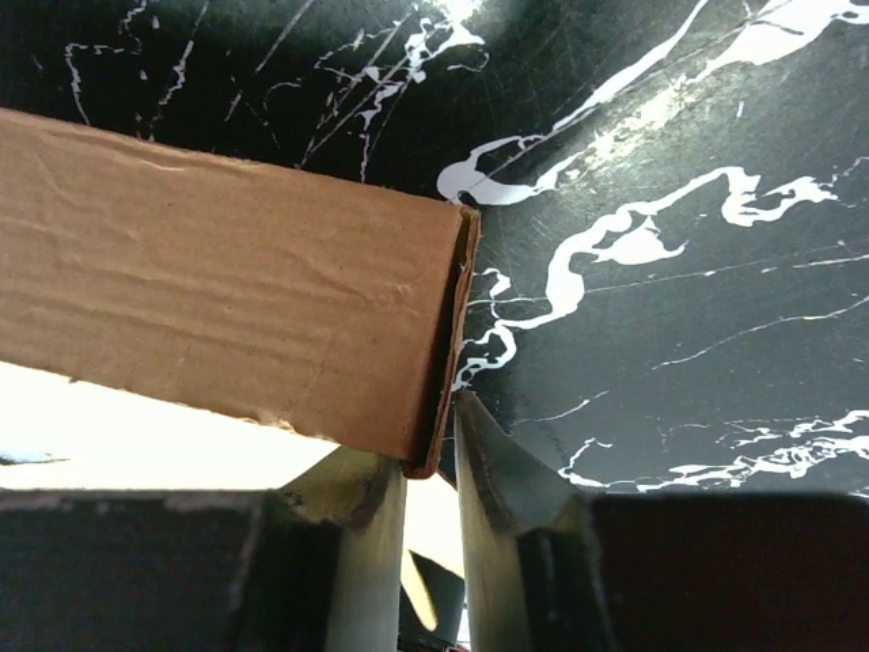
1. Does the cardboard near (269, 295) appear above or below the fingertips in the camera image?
above
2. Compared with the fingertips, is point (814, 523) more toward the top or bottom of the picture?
bottom
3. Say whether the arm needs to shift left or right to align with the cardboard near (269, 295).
left
